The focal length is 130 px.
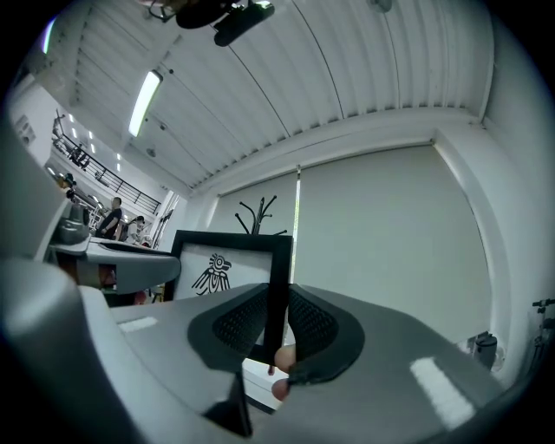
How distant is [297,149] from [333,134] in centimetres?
47.2

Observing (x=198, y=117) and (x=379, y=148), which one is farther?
(x=198, y=117)

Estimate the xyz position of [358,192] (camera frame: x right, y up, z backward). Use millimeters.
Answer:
(726, 251, -1102)

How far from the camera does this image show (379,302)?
26.81 inches

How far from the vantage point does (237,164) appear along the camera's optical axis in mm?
2024

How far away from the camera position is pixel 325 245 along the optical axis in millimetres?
1063

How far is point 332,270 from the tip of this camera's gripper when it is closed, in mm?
1000

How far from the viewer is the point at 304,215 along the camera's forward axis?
129.6cm

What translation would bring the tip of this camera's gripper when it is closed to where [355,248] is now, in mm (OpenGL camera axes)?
(590, -171, -825)

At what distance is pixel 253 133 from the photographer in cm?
155.9

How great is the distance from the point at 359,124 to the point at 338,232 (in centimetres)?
119.3

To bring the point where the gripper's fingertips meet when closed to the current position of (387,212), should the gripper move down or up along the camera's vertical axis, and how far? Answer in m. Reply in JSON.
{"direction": "up", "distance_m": 0.117}

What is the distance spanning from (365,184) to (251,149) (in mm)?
1611

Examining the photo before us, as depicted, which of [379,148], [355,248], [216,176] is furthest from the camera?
[216,176]

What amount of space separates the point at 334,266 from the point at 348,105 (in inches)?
65.27

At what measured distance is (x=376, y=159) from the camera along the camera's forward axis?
1.127 meters

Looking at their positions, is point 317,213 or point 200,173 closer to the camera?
point 317,213

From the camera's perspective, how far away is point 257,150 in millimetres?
1821

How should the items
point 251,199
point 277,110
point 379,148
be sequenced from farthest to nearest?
1. point 251,199
2. point 277,110
3. point 379,148

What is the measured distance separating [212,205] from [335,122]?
7.909 feet

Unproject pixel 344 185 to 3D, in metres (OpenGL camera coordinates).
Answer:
(0.641, 0.348, -1.210)

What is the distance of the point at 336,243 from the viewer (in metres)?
1.024

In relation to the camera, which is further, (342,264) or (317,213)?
(317,213)

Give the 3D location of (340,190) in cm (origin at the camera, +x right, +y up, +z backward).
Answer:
(59.1, 29.2, -121.2)

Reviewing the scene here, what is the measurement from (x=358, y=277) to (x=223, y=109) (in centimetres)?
222.8

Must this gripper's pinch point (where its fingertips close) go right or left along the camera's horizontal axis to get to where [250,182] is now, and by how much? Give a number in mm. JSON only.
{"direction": "left", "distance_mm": 474}

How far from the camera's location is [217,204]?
7.846 ft
